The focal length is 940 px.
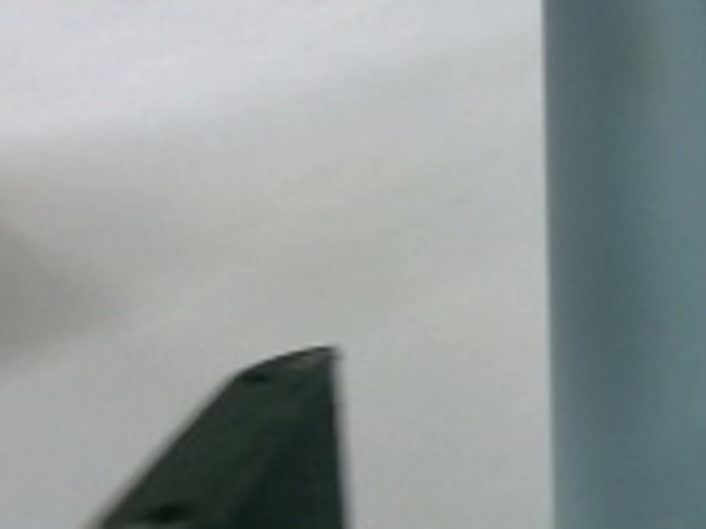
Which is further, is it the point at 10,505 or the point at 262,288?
the point at 262,288

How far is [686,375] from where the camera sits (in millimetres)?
118

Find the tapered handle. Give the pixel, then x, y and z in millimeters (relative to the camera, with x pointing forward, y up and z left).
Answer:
[651, 362], at (119, -13, -39)

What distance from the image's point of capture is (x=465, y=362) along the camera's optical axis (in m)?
0.240

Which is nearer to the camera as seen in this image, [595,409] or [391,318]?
[595,409]

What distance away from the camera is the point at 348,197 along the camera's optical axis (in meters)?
0.304

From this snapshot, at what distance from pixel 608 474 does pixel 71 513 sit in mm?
121

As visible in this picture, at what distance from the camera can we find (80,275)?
0.865ft

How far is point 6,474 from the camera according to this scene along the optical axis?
8.13 inches

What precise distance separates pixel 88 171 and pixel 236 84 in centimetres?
7.7

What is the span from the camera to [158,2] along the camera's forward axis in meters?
0.425

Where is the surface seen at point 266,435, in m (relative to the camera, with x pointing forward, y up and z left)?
(0.084, -0.015, 0.007)

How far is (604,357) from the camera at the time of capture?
0.122 metres

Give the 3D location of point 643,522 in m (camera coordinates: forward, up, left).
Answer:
(0.114, -0.033, -0.037)

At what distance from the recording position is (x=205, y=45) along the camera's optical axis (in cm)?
39.1

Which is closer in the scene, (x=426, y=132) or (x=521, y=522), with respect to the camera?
(x=521, y=522)

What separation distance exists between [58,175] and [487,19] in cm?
21.8

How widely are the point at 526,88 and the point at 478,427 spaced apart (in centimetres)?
19.8
